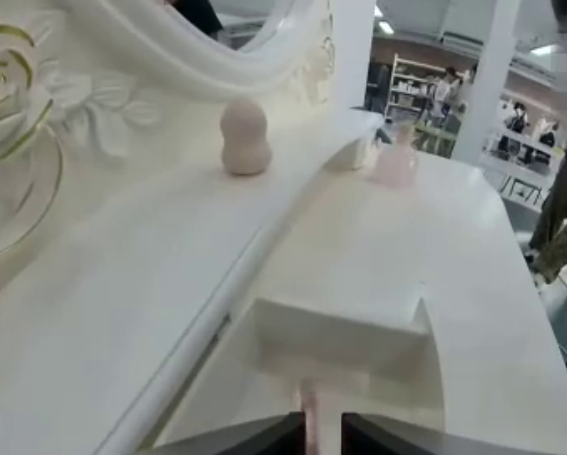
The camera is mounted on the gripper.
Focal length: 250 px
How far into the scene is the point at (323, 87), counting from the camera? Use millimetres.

522 millimetres.

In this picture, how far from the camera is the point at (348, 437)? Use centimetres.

7.1 centimetres.

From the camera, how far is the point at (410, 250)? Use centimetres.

29.0 centimetres.

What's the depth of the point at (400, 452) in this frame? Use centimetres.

4.8 centimetres.

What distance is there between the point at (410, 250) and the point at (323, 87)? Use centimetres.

40.3 centimetres.

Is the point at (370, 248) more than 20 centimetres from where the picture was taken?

Yes.

